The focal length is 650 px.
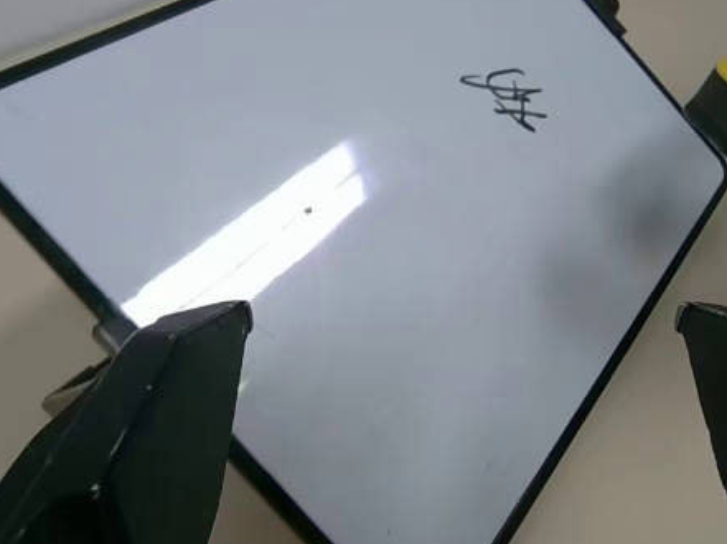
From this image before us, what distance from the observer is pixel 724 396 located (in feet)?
0.29

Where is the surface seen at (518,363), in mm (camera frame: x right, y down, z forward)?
(54, 32, 224)

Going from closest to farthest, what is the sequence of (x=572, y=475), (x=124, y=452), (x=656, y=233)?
(x=124, y=452) < (x=572, y=475) < (x=656, y=233)

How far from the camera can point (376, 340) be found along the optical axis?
0.20 metres

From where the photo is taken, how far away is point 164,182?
0.20 m

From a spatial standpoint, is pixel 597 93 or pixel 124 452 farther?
pixel 597 93

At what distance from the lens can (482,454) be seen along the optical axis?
0.20 metres

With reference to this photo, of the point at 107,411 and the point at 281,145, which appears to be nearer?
the point at 107,411

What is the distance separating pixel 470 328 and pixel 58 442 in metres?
0.17

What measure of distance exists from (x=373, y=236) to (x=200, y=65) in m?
0.08

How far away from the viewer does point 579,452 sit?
224mm

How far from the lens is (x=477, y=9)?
28.2cm

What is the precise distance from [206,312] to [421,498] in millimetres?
120

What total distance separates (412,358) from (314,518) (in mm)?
57

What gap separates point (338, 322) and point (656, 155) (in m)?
0.19

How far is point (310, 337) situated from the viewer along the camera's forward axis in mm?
195

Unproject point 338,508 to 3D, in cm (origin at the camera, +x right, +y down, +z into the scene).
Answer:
(-0.7, 6.5, 18.0)

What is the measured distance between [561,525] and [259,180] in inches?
5.77

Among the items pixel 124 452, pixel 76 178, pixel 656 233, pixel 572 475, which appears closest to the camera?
pixel 124 452

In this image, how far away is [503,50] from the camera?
0.28m

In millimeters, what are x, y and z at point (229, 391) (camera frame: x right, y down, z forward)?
(-19, 18, 97)

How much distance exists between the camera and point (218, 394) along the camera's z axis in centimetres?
9.1

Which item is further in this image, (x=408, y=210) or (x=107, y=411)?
(x=408, y=210)
